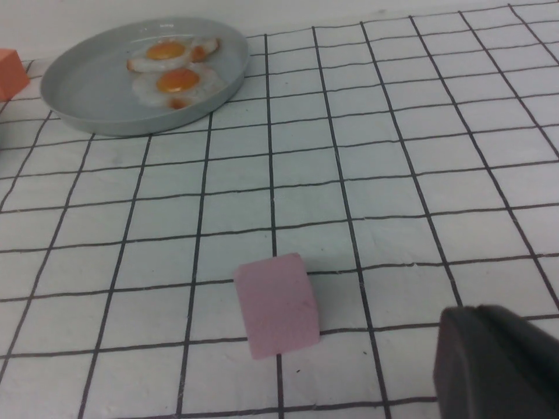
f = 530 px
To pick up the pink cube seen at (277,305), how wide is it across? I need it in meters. 0.03 meters
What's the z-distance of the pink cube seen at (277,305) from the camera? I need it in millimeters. 245 millimeters
